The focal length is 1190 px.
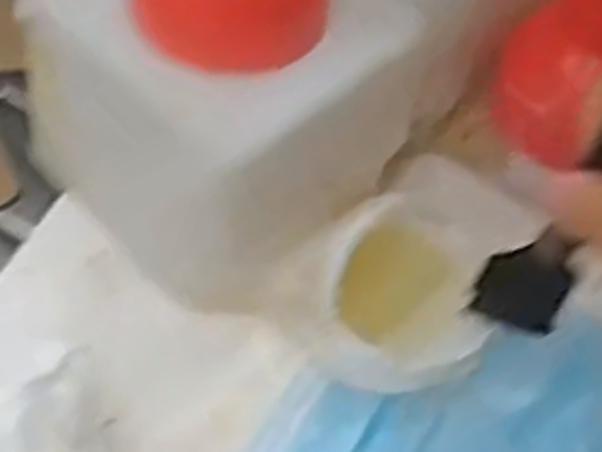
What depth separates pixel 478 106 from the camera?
52.4cm

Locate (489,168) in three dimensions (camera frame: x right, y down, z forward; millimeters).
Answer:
(81, -25, 524)

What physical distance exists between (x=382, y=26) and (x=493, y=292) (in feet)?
0.344

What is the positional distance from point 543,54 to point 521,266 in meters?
0.096

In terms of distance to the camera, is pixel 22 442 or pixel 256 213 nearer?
pixel 22 442

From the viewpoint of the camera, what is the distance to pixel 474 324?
448 millimetres

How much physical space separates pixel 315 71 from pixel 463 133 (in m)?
0.133

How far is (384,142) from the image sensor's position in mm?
460

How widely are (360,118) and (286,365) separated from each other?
99 millimetres

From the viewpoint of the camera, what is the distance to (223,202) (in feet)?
1.420

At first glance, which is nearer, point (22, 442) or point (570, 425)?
point (22, 442)

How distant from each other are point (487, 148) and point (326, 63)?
13.1 centimetres

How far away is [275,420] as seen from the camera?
1.482 feet

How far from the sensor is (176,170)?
42.8 centimetres

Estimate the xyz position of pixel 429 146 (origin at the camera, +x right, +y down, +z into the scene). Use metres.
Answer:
(0.057, -0.036, 0.541)

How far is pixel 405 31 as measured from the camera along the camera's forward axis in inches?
16.81

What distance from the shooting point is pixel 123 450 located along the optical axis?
43.7cm

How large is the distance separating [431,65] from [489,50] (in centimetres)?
4.3

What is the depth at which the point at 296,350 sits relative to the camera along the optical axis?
0.465 meters

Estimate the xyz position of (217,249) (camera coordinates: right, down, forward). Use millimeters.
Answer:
(-31, 9, 450)
